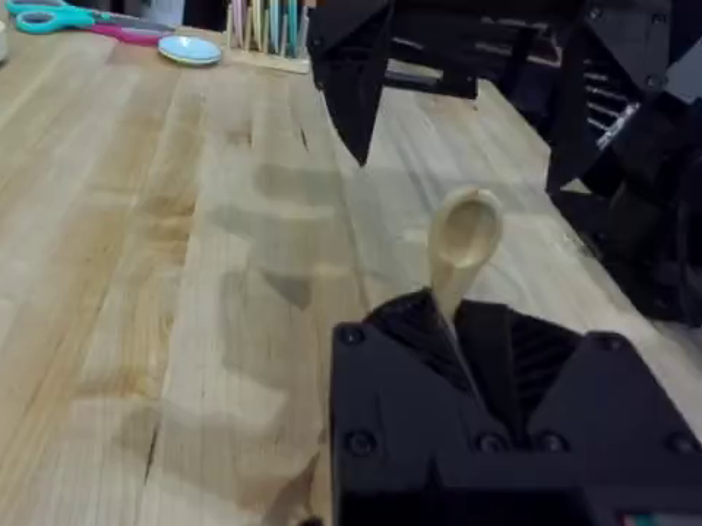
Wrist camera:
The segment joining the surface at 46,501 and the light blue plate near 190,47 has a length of 61.8 centimeters.
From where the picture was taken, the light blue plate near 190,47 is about 70.2 centimeters away.
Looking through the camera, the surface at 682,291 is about 45.4 centimeters away.
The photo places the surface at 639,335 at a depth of 44.2 centimeters.
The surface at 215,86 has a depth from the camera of 65.2 centimeters.
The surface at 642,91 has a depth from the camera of 26.4 centimeters.
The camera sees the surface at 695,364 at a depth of 42.7 centimeters.
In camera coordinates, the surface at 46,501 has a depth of 23.4 centimeters.
